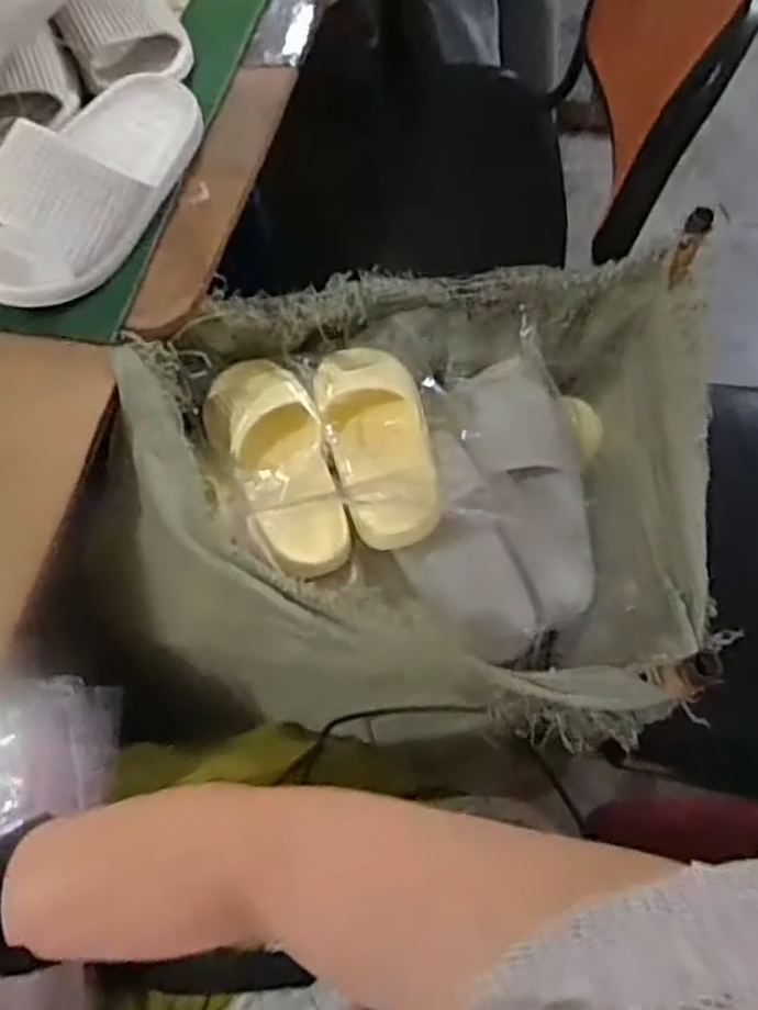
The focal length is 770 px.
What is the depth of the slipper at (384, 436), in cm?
75.9
